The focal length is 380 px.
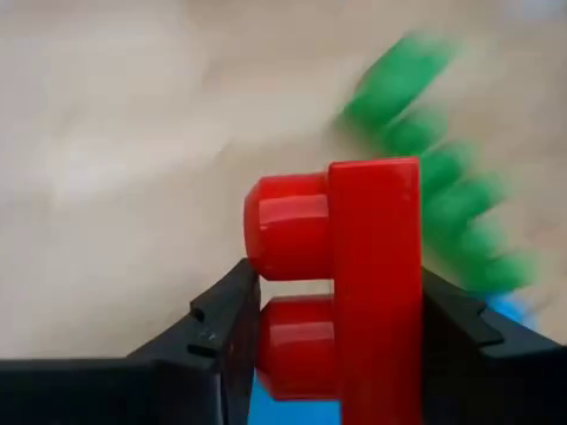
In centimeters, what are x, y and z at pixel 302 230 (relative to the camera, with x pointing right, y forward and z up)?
(0.4, 8.6, -0.4)

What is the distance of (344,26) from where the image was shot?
0.990 feet

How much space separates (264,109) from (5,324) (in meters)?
0.184

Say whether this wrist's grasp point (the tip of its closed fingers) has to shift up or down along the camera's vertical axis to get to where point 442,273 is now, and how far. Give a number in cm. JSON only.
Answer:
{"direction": "down", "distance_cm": 2.4}

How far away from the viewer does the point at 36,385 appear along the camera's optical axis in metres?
0.037

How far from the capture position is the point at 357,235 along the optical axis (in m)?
0.080

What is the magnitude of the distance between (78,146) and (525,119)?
383mm

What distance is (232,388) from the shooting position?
0.067 meters

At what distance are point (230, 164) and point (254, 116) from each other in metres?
0.039

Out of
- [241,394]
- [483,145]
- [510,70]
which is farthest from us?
[510,70]

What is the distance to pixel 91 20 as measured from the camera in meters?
0.223

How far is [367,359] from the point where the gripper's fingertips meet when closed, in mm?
32

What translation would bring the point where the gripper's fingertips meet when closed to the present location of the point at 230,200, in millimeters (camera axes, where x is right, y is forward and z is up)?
(-40, 119, 28)

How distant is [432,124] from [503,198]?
0.389 feet

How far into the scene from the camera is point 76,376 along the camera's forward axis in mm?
36

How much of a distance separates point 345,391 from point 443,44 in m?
0.350

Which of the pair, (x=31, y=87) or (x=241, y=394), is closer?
(x=241, y=394)

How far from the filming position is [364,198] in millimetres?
79

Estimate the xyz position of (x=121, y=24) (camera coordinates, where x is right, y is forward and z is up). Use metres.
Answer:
(-0.098, 0.229, 0.113)

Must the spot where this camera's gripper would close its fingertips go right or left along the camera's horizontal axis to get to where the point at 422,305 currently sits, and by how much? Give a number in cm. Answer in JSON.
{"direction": "right", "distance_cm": 2.0}

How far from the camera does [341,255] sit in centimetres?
8.1

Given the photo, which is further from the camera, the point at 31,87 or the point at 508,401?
the point at 31,87

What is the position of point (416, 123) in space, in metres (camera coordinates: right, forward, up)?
(0.089, 0.258, 0.060)

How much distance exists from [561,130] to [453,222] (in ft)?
0.782

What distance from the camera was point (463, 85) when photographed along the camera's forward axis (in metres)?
0.344

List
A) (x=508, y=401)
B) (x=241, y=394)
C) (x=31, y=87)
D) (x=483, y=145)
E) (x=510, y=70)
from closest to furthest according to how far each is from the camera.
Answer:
(x=508, y=401) → (x=241, y=394) → (x=31, y=87) → (x=483, y=145) → (x=510, y=70)
